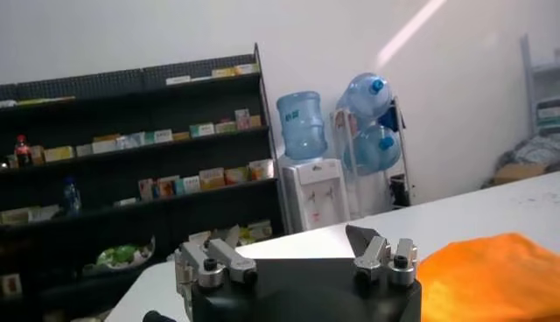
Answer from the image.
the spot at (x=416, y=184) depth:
7.2ft
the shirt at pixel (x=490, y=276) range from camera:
1.0ft
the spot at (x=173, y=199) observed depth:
5.4ft
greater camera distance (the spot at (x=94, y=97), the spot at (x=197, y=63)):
the spot at (x=197, y=63)
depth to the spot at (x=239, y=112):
5.8ft
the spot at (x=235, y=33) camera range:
6.3ft
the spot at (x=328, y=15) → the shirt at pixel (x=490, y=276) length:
6.8ft
